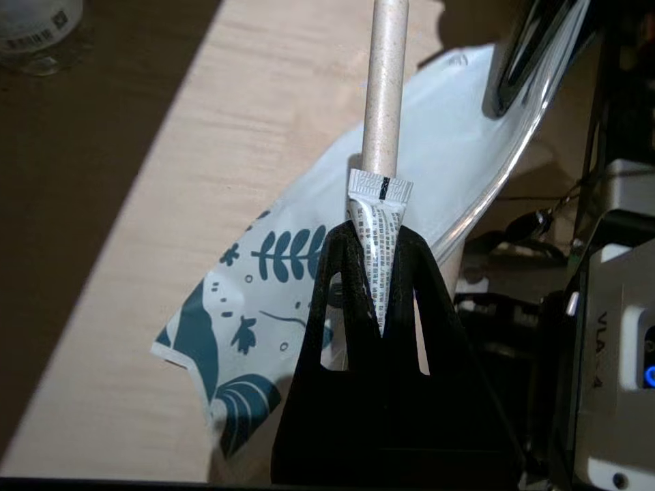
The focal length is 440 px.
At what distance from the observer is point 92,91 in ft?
0.959

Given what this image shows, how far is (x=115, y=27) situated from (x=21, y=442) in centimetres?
26.5

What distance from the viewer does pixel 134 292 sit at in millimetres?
251

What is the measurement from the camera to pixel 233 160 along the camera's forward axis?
0.924ft

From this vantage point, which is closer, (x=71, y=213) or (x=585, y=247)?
(x=71, y=213)

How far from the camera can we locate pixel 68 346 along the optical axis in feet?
0.785

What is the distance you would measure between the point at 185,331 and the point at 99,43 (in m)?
0.210

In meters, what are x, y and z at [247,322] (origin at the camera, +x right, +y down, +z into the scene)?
(-0.044, 0.043, 0.245)

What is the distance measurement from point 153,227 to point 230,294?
6.4 cm

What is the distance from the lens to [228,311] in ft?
0.806

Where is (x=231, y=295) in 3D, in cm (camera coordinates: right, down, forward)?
(-5.4, 2.8, 24.8)

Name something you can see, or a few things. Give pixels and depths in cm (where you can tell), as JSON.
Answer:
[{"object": "small white printed tube", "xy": [379, 231]}, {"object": "slim pale toothbrush handle", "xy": [385, 82], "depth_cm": 12.2}]

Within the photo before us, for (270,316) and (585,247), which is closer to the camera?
(270,316)

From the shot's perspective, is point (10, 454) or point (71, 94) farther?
point (71, 94)

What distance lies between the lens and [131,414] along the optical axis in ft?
0.754

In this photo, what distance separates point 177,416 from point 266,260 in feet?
0.308

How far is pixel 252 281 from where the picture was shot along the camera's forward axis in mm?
250

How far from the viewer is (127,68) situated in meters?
0.300
